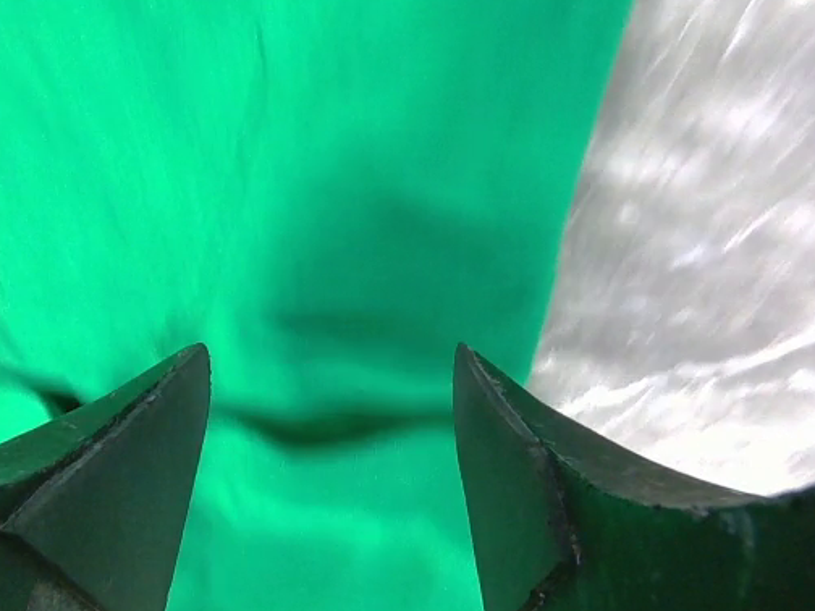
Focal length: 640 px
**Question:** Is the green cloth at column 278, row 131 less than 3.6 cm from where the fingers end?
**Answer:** No

